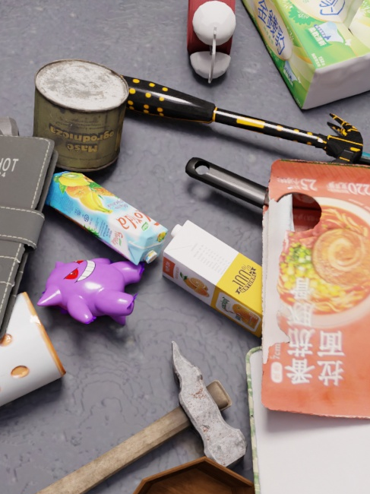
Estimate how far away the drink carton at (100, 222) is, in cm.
67.5
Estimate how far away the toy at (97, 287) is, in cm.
65.1
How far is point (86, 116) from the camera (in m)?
0.657
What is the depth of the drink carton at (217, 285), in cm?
66.8
